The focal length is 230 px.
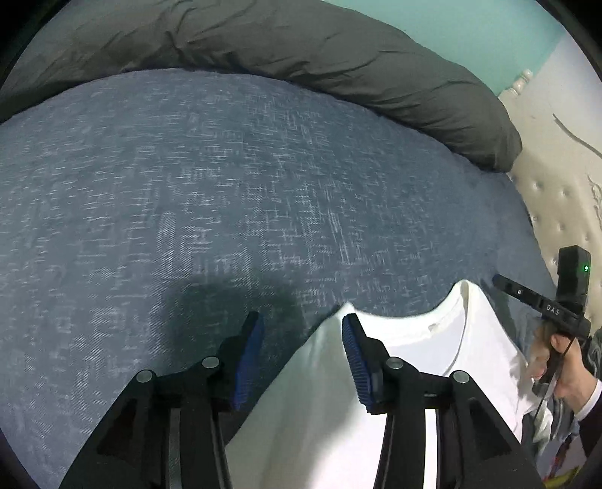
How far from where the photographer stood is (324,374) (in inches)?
5.44

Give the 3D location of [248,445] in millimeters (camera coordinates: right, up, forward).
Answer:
(-30, -110, 100)

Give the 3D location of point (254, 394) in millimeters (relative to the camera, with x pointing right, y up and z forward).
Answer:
(-26, -82, 119)

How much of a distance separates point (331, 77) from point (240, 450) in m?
0.478

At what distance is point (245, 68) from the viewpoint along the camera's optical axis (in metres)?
0.271

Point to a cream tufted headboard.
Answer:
(557, 196)

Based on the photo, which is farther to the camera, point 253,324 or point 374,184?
point 374,184

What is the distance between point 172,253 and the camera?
13.9 cm

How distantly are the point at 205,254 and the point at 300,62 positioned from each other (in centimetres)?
34.2

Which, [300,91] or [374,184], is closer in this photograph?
[374,184]

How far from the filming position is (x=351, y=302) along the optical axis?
0.566 ft

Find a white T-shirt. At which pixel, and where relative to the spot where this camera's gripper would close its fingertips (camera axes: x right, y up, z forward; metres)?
[414, 354], offset (0.096, -0.047, 0.034)

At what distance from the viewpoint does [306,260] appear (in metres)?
0.176

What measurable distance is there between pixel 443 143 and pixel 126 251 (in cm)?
66.3

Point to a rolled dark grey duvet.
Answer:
(301,45)

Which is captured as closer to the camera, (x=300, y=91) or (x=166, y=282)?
(x=166, y=282)

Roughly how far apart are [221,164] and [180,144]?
5.0cm

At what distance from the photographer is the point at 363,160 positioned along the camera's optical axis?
0.278 metres

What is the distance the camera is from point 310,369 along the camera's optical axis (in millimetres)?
137

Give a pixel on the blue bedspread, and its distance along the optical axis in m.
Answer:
(226,188), 0.178 m

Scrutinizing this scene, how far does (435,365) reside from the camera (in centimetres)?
16.6
